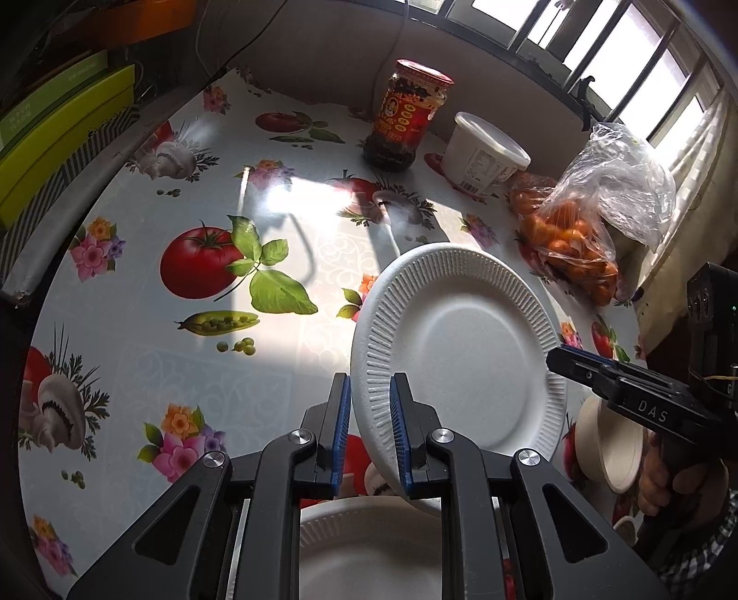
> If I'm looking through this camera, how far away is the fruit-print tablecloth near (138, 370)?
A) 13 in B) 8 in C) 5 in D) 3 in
C
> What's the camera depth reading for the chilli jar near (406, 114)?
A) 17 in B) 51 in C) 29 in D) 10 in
D
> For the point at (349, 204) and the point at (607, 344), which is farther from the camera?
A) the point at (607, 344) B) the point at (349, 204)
A
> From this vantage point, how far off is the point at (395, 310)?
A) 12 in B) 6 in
B
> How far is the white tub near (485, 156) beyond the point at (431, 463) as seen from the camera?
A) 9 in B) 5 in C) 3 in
A
